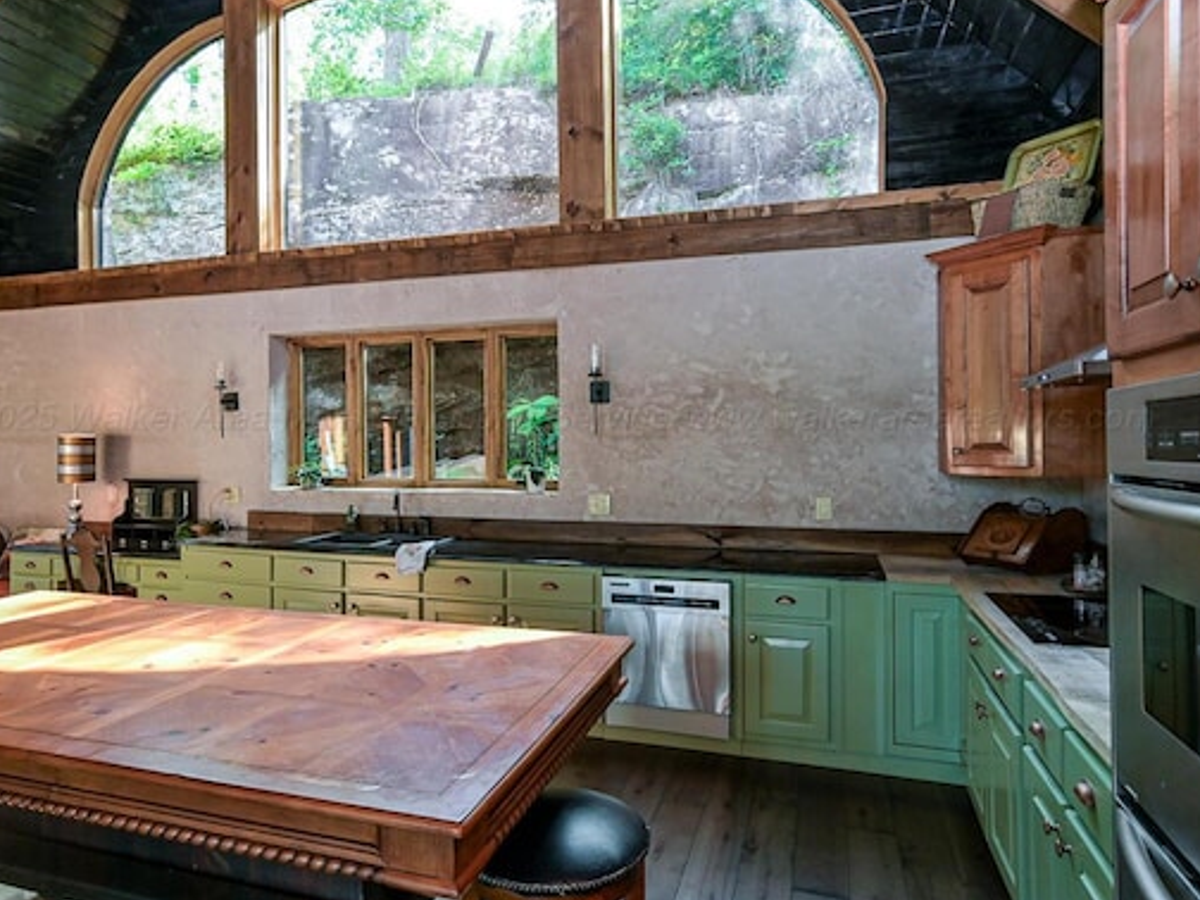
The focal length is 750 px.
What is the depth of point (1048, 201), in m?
2.920
